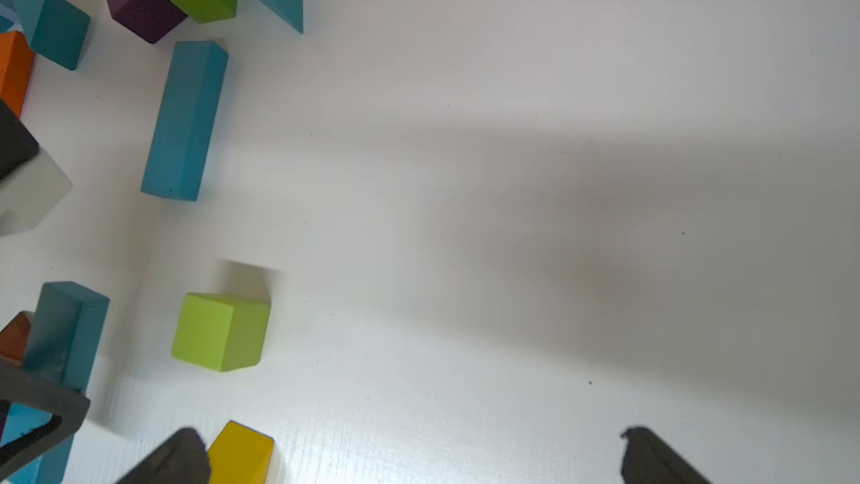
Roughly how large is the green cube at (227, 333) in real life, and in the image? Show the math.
Physical span ≈ 4.1 cm
Opposite edges: (178, 322), (262, 341)
Span in pixels = √((262 - 178)² + (341 - 322)²) = 86 px
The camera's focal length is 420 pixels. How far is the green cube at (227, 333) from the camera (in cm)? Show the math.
Depth = focal length × physical span / span in pixels = 420 × 4.1 / 86 = 20.0 cm
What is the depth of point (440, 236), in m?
0.208
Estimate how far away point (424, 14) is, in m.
0.233
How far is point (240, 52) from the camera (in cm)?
26.4
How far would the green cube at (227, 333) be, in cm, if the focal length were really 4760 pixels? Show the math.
Depth = focal length × physical span / span in pixels = 4760 × 4.1 / 86 = 226.9 cm
